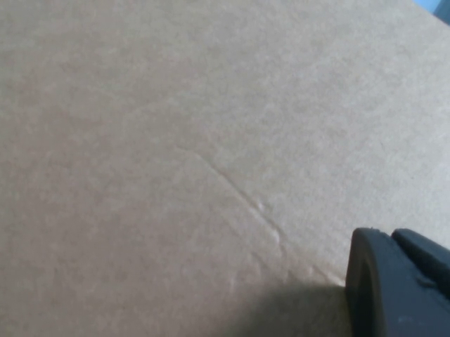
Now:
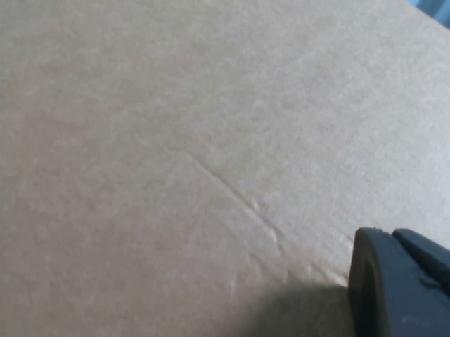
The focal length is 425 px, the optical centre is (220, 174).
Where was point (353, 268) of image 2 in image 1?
on the gripper
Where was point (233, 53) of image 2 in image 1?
[248, 57]
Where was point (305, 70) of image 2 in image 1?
[319, 76]
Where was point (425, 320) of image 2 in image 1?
on the gripper
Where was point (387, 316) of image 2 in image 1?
on the gripper
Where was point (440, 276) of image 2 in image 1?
on the gripper
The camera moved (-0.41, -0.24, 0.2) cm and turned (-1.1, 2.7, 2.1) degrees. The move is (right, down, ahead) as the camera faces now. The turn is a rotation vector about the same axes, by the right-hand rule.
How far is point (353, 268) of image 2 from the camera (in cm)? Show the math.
In image 1: it moves with the camera, so can't triangulate
Estimated depth ≈ 11.5 cm
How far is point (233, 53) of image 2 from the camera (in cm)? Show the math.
In image 1: (248, 57)
Lens distortion: small
With the camera's turn undone = (248, 57) rotated by (1.1, -2.7, -2.1) degrees = (224, 48)
Parallax in x = 224 - 233 = -9 px, too small to triangulate
Estimated depth ≈ 16.8 cm
